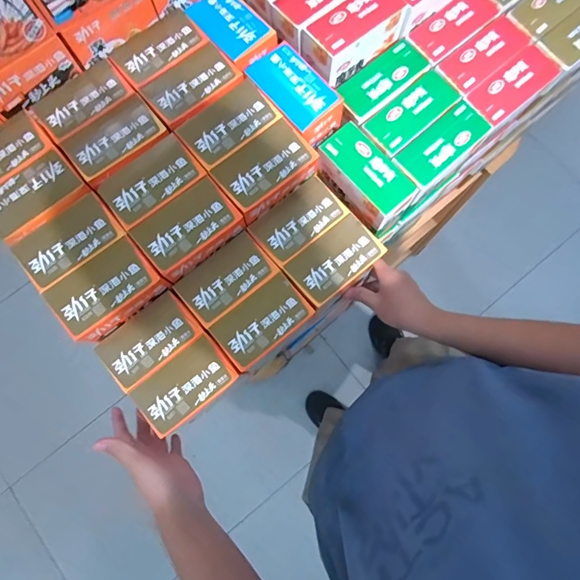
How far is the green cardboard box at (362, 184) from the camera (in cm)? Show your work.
Edge pixels: (325, 140), (399, 215)
Physical span ≈ 14.9 cm
Apparent span = sqrt((399 - 325)^2 + (215 - 140)^2) = 105 px
Focal length ≈ 410 px
Depth = focal length * physical span / apparent span = 410 * 14.9 / 105 = 58.2 cm
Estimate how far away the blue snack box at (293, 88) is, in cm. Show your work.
Edge pixels: (265, 55), (335, 130)
Physical span ≈ 13.7 cm
Apparent span = sqrt((335 - 265)^2 + (130 - 55)^2) = 103 px
Depth = focal length * physical span / apparent span = 410 * 13.7 / 103 = 54.5 cm
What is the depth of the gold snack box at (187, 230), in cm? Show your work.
Edge pixels: (148, 259), (227, 199)
Physical span ≈ 12.3 cm
Apparent span = sqrt((227 - 148)^2 + (259 - 199)^2) = 99 px
Depth = focal length * physical span / apparent span = 410 * 12.3 / 99 = 50.9 cm
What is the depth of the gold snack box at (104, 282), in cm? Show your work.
Edge pixels: (60, 323), (147, 261)
Physical span ≈ 13.0 cm
Apparent span = sqrt((147 - 60)^2 + (323 - 261)^2) = 107 px
Depth = focal length * physical span / apparent span = 410 * 13.0 / 107 = 49.8 cm
